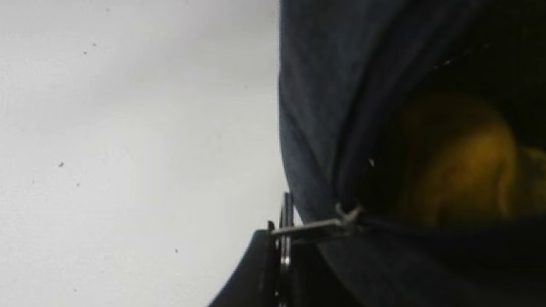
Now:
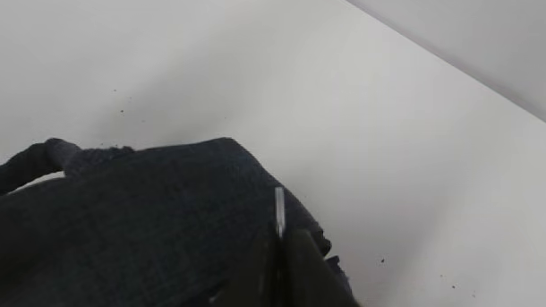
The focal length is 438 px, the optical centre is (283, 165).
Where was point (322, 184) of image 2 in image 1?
out of view
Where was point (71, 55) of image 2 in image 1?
out of view
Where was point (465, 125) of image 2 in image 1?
out of view
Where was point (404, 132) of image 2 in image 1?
out of view
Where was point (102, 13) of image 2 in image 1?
out of view
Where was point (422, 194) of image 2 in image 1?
out of view
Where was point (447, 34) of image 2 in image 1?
out of view
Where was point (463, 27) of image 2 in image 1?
out of view
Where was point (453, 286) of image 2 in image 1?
out of view
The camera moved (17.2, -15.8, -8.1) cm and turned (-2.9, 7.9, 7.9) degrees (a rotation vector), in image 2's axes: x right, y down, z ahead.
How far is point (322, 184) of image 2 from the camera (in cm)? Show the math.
Same point in image 1: out of view, so can't triangulate
Depth ≈ 34.5 cm
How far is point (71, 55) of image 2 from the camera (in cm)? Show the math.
Same point in image 1: out of view, so can't triangulate
Depth ≈ 39.8 cm
